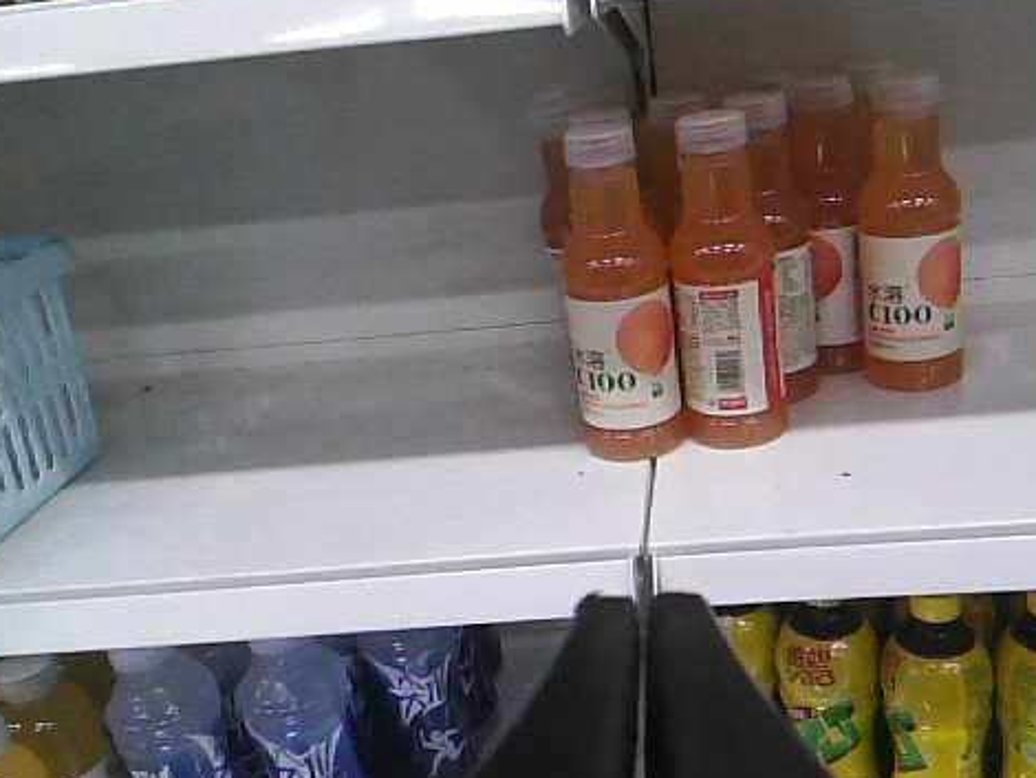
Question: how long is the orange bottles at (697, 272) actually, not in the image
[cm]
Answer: 19.9 centimetres

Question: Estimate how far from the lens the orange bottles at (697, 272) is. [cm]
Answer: 63.1 centimetres

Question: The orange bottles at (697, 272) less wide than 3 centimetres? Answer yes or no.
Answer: no

